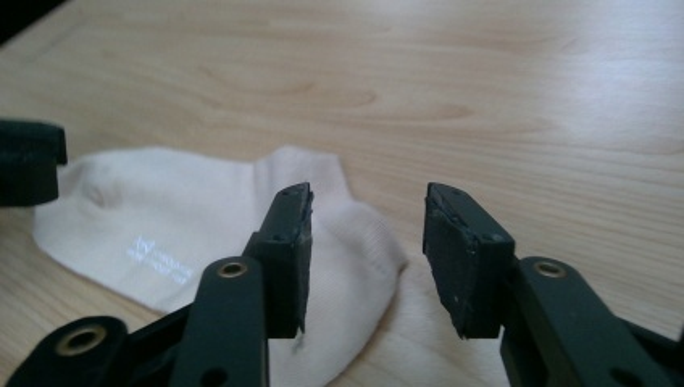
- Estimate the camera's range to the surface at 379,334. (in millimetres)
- 121 mm.
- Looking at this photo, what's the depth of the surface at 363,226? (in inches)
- 5.8 in.
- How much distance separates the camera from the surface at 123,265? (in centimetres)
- 16.3 cm.
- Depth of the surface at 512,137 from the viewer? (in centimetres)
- 15.6 cm.
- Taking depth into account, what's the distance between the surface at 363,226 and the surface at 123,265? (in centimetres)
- 11.4 cm.
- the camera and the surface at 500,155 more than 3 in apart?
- Yes.
